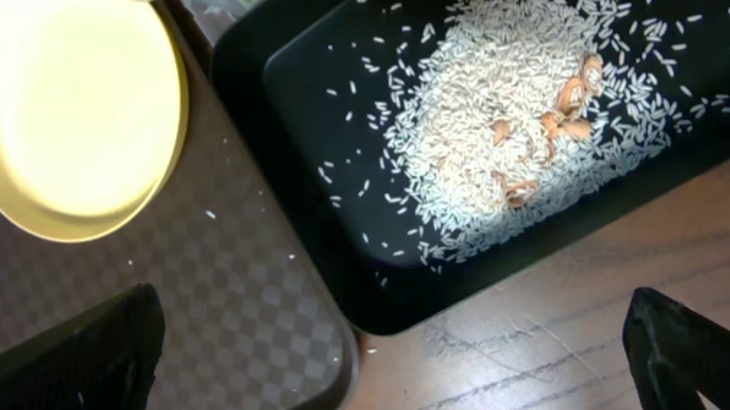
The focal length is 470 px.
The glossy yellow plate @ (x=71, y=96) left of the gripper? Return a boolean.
true
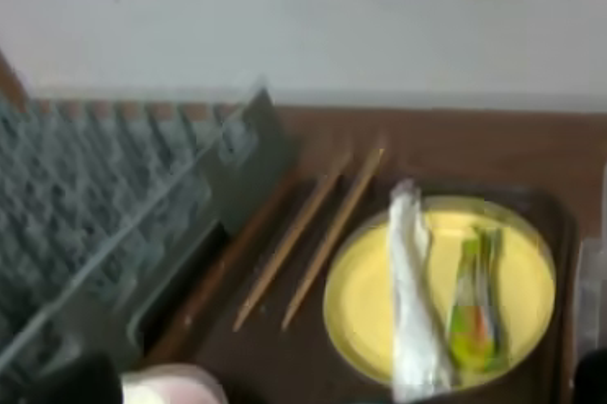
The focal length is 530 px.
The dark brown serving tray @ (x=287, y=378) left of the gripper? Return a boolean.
true
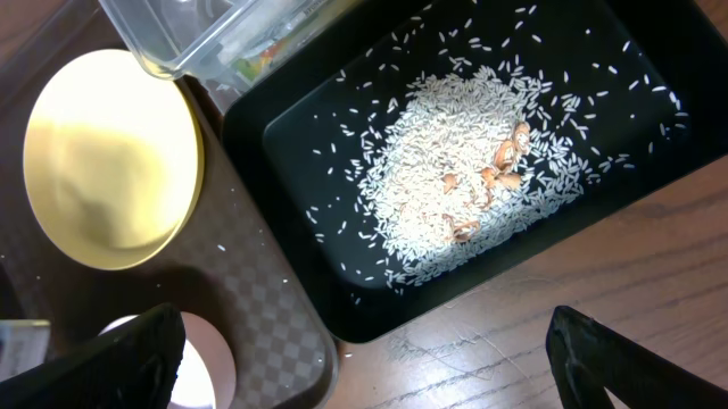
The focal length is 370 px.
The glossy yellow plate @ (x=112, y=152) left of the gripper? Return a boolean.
true
